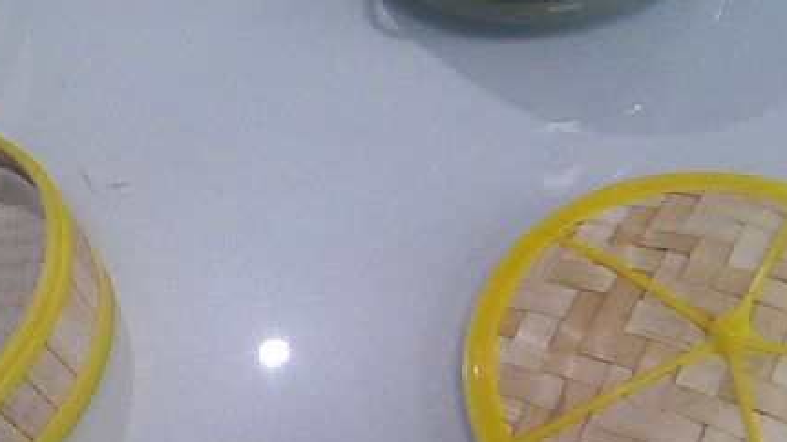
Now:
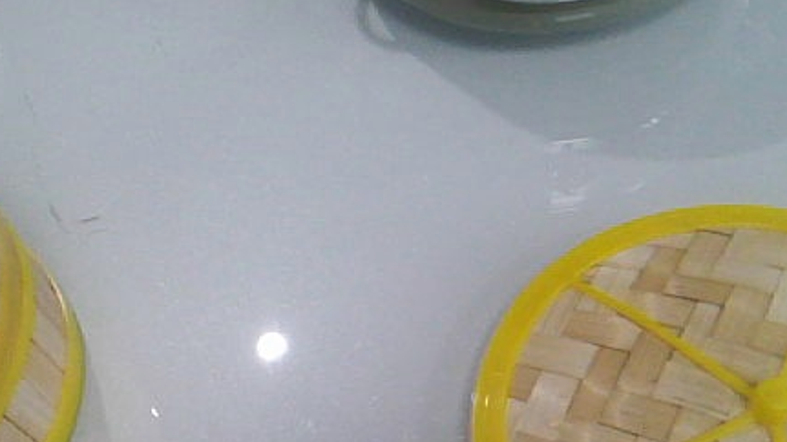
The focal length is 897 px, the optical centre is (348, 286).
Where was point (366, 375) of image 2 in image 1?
[369, 321]
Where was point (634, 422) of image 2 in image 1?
[608, 352]
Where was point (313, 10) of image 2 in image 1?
[325, 3]
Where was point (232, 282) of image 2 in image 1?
[249, 240]
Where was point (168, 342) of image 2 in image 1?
[190, 292]
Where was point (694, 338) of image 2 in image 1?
[663, 281]
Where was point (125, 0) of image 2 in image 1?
out of view
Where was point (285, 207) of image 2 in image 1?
[298, 175]
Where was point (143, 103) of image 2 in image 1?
[168, 84]
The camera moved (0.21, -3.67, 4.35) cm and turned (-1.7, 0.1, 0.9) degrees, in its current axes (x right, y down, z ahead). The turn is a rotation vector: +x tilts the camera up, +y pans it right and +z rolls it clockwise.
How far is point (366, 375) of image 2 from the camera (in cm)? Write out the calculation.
Match in image 1: (369, 321)
Lens distortion: small
Without the rotation = (369, 321) rotated by (1.7, -0.1, -0.9) degrees = (368, 294)
Disparity in y = 294 - 375 = -81 px
Pixels from centre = 294 - 286 = 8 px
Depth = (focal length × move down - pixels from centre × move ahead) / disparity = (897 × (-3.67) - 8 × 4.35) / (-81) = (-3291.99 - 34.8) / (-81) = -3326.79 / (-81) = 41.1 cm
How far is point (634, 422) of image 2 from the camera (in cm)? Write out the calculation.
Match in image 1: (608, 352)
Lens distortion: small
Without the rotation = (608, 352) rotated by (1.7, -0.1, -0.9) degrees = (607, 321)
Disparity in y = 321 - 422 = -101 px
Pixels from centre = 321 - 286 = 35 px
Depth = (focal length × move down - pixels from centre × move ahead) / disparity = (897 × (-3.67) - 35 × 4.35) / (-101) = (-3291.99 - 152.25) / (-101) = -3444.24 / (-101) = 34.1 cm
